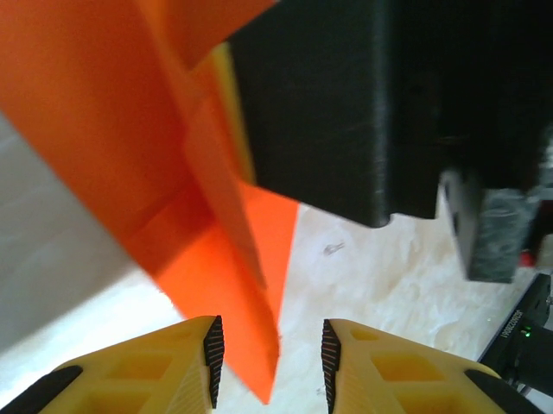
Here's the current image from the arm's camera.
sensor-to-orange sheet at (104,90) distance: 0.099 metres
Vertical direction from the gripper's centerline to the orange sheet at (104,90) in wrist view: Up
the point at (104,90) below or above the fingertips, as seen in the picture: Above
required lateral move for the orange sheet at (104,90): Left
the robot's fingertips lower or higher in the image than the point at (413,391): Higher
